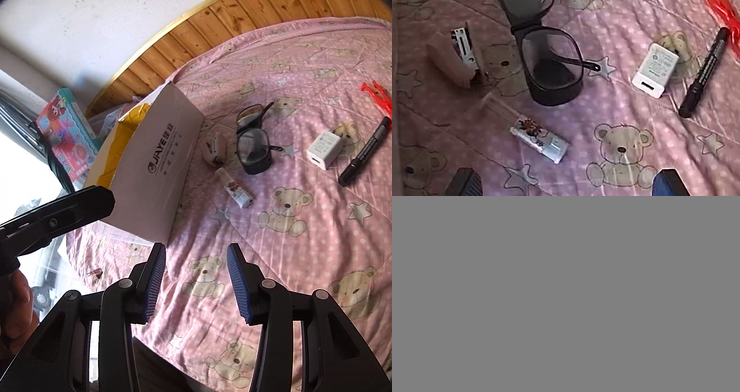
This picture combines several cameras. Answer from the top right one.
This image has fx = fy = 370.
Prompt: the stapler seen at [459, 61] how wide
Reply in plain English.
Response: I'd estimate 4.0 cm.

Prompt: Distance between the stapler seen at [459, 61] and the black marker seen at [704, 73] please
Reply in plain English.
Response: About 23.5 cm.

